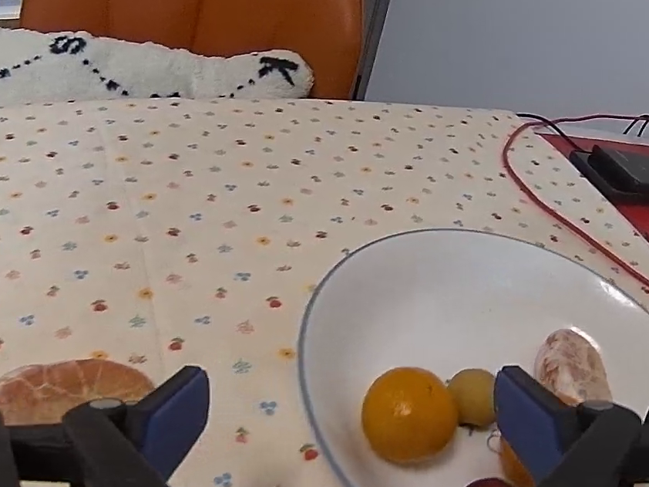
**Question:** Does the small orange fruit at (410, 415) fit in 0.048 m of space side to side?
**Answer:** Yes.

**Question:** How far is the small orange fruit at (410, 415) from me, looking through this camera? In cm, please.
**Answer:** Maybe 20.9 cm.

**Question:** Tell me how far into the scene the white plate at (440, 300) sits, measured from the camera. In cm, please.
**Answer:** Approximately 29.7 cm.

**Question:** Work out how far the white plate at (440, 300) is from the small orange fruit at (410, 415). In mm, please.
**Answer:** Straight line: 98 mm.

